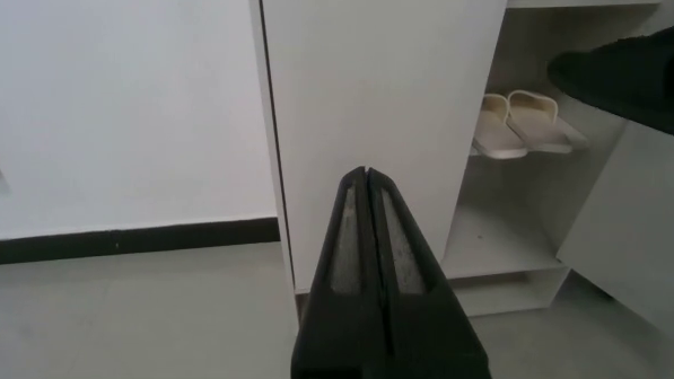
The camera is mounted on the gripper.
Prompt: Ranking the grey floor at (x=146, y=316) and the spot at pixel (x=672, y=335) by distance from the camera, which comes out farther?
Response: The grey floor at (x=146, y=316)

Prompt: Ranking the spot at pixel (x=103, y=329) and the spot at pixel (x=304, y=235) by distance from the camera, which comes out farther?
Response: The spot at pixel (x=103, y=329)

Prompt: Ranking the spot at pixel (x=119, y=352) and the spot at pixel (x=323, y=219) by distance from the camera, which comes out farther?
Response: The spot at pixel (x=119, y=352)

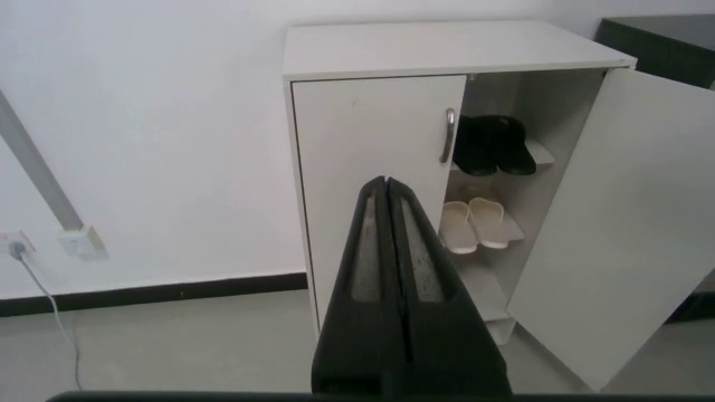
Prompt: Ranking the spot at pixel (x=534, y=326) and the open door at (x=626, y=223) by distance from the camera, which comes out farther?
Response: The spot at pixel (x=534, y=326)

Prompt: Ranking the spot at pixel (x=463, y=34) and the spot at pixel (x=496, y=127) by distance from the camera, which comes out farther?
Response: The spot at pixel (x=496, y=127)

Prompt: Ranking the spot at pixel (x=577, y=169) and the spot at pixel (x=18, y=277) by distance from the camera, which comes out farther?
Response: The spot at pixel (x=18, y=277)

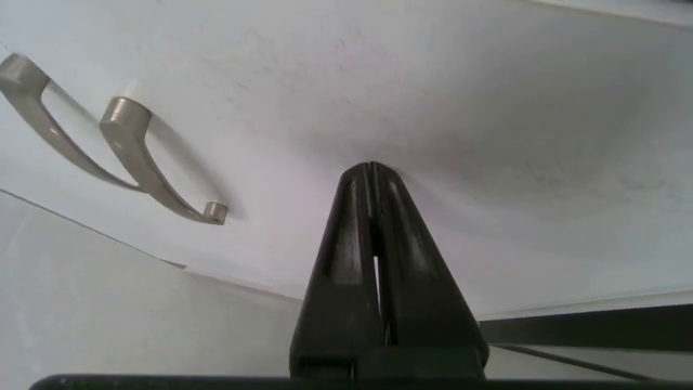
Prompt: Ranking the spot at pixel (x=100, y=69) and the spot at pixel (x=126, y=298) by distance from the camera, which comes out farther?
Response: The spot at pixel (x=126, y=298)

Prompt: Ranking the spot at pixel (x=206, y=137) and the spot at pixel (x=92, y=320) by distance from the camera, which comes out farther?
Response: The spot at pixel (x=92, y=320)

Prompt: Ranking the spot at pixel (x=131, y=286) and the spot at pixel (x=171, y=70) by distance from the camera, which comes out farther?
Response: The spot at pixel (x=131, y=286)

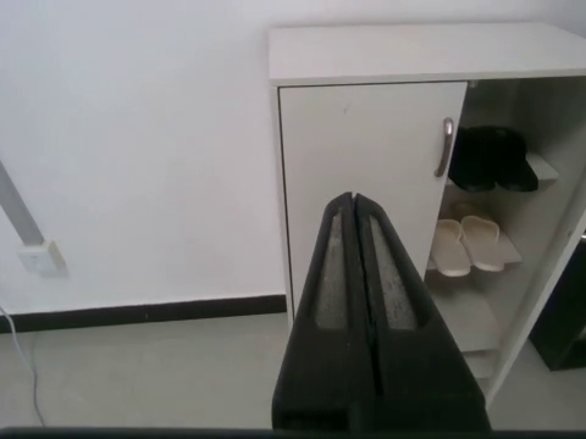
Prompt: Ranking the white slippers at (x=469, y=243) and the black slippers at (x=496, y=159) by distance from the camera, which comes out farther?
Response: The white slippers

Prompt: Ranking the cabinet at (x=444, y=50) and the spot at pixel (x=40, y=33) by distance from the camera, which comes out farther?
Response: The spot at pixel (x=40, y=33)

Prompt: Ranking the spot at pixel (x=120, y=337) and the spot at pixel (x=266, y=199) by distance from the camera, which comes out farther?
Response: The spot at pixel (x=120, y=337)

